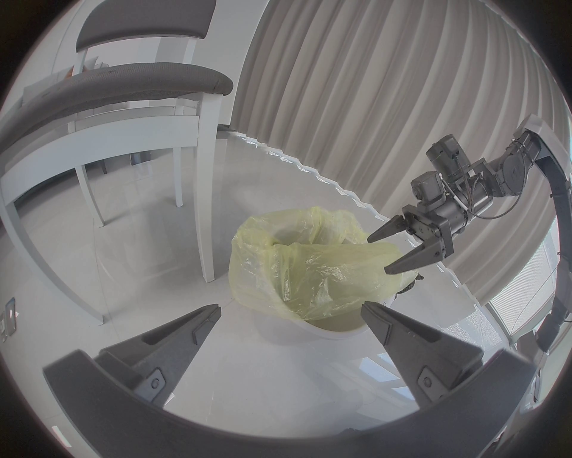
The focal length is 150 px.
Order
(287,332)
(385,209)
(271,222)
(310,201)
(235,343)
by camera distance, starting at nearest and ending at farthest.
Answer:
(271,222) → (235,343) → (287,332) → (310,201) → (385,209)

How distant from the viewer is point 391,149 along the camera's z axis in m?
0.92

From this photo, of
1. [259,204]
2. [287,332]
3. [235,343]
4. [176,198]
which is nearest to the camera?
[235,343]

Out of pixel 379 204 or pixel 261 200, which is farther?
pixel 379 204

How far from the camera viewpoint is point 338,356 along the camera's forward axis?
13.29 inches

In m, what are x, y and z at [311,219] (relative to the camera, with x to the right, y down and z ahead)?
(0.041, -0.017, 0.257)

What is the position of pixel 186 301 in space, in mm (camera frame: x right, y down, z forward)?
(-255, 184, 330)

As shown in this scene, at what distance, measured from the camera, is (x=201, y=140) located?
0.17 metres

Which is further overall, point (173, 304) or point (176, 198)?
point (176, 198)

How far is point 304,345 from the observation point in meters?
0.34

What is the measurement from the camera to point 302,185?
1103 millimetres

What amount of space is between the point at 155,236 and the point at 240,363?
18.24 inches

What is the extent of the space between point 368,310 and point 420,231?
192 millimetres

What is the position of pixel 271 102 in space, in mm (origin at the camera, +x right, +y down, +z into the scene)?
(-161, -1301, 1308)

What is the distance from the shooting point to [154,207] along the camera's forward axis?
1.667ft

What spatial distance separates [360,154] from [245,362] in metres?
1.39

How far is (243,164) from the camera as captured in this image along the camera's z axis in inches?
42.40

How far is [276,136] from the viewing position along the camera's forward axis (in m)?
1.46

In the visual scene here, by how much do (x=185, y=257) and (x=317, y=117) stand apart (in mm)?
1422

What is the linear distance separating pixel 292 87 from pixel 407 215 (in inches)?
63.40

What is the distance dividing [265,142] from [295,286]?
1.77m

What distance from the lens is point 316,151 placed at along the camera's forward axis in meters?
1.32

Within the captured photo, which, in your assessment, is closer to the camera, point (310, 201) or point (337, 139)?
point (310, 201)
